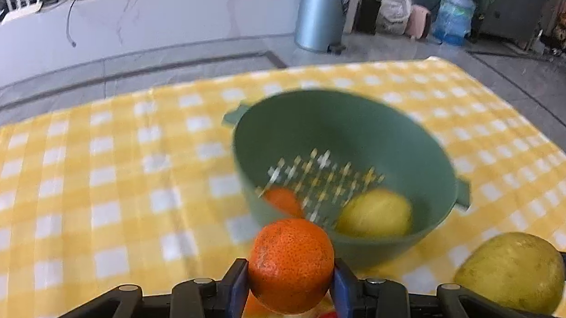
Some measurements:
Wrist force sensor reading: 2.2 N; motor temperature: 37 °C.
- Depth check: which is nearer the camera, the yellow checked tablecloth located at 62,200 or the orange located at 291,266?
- the orange
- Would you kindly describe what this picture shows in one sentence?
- A robot gripper holds an orange fruit in front of a green colander-like bowl containing more fruit, on a table with a checked tablecloth.
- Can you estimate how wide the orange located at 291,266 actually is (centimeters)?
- about 3 cm
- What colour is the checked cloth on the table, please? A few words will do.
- Yellow and white
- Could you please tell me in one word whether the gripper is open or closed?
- Closed
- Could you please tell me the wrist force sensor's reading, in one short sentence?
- The wrist force sensor reads 2.2 N.
